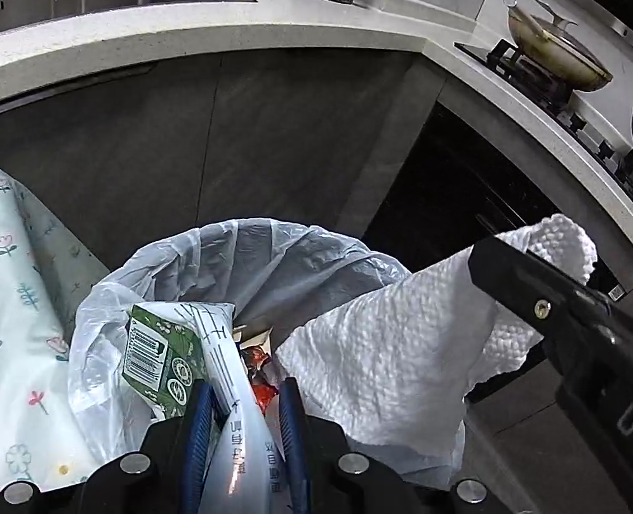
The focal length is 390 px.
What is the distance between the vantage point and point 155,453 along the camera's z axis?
7.5cm

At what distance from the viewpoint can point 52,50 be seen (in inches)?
11.25

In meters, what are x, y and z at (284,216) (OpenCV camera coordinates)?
(-0.076, -0.097, 0.932)

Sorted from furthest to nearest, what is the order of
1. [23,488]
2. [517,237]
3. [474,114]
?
[474,114]
[517,237]
[23,488]

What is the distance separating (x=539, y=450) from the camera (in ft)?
2.97

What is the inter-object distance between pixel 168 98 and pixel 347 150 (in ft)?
1.71

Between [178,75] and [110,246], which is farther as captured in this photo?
[110,246]

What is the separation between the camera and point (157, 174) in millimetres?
546

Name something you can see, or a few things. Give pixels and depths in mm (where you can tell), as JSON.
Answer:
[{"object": "clear plastic liner", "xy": [242, 257]}, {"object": "paper towel", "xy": [407, 358], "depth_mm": 156}]

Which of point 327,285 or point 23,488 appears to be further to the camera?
point 327,285

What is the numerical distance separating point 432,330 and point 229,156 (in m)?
0.56

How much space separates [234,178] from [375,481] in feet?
2.18

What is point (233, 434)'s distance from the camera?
103 millimetres

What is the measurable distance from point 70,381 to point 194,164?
1.579 feet

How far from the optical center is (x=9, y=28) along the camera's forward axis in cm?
51.0

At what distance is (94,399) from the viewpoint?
0.16 meters

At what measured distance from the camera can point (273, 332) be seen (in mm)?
397

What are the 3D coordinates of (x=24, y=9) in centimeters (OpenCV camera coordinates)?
(-55.2, -53.3, 51.0)
